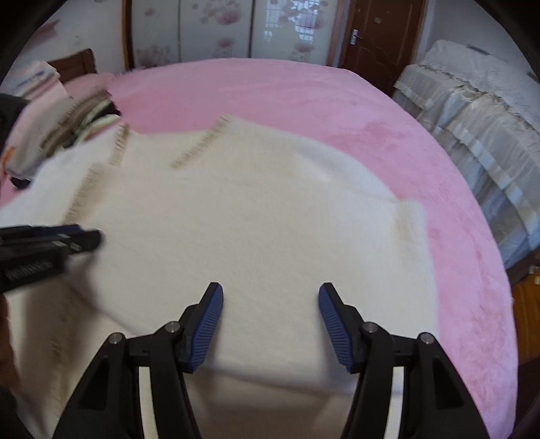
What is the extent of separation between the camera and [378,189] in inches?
7.78

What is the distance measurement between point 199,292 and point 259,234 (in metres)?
0.06

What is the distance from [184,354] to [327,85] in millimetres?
732

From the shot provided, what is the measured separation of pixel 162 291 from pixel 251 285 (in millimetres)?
65

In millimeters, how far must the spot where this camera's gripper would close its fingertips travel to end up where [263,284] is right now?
11

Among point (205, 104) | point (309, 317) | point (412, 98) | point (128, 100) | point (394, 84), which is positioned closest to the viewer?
point (309, 317)

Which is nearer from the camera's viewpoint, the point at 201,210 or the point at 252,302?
the point at 252,302

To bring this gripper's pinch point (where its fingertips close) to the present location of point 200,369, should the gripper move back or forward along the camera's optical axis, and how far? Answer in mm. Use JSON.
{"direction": "back", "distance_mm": 27}

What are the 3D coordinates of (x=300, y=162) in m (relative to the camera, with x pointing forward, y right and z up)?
(0.216, 0.033, 0.077)

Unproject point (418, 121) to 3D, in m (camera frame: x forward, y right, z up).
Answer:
(0.878, 0.895, 0.674)

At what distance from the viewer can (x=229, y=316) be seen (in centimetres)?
12.4

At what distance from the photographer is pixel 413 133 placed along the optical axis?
14.37 inches

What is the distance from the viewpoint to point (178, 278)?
0.444ft

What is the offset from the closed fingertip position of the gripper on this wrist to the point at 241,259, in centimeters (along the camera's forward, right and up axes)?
(1.9, -2.2, 1.7)

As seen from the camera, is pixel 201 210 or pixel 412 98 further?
pixel 412 98

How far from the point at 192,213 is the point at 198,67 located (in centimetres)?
97.7

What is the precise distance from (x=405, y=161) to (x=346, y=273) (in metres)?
0.26

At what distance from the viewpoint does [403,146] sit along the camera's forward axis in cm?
30.7

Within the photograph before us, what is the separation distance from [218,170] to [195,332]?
170mm

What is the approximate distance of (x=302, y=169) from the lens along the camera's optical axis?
0.21m

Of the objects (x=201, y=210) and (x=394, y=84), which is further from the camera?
(x=394, y=84)

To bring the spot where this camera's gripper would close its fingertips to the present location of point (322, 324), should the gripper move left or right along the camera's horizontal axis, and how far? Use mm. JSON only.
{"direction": "right", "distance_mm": 33}

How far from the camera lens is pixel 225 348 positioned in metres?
0.11

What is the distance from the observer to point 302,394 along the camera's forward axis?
0.321ft

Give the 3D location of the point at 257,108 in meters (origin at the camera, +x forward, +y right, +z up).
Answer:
(0.341, -0.026, 0.234)

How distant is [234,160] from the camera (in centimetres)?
21.2

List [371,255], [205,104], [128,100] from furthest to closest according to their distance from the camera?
[128,100]
[205,104]
[371,255]
